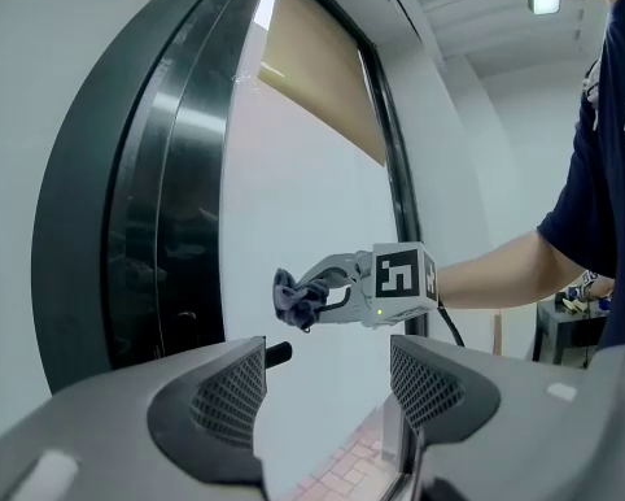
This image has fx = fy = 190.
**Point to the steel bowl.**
No steel bowl in this image

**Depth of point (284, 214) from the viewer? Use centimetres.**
34.9 cm

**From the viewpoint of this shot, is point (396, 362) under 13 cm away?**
Yes

